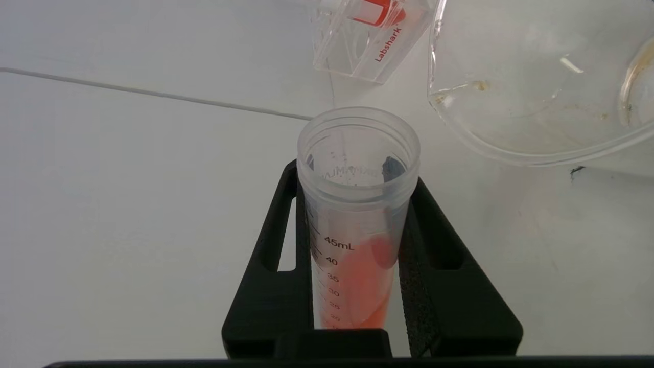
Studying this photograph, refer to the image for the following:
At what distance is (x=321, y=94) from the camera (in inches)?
17.33

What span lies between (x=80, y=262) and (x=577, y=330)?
327 mm

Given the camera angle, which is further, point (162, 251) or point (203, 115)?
point (203, 115)

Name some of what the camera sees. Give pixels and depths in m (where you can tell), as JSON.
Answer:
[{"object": "tube", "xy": [357, 205], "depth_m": 0.090}, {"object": "beaker", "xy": [536, 102]}]

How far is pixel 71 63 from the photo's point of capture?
1.079ft

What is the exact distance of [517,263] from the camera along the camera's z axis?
196mm

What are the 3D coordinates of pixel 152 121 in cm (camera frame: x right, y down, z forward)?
(-17.4, -6.1, 33.3)

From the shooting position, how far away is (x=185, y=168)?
322mm

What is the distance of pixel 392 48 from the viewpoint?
0.266 meters

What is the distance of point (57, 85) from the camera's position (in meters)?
0.314

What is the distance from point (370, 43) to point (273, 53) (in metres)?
0.222

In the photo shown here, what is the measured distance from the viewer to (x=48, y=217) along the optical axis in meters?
0.260

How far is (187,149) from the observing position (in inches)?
13.13

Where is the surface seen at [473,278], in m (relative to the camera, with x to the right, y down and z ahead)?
(0.034, 0.022, 0.075)

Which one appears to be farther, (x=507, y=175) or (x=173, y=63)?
(x=173, y=63)

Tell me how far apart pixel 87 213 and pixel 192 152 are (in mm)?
106

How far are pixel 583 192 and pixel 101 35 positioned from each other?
0.454 meters

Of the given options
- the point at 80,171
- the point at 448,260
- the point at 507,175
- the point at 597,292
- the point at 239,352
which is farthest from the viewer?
the point at 80,171
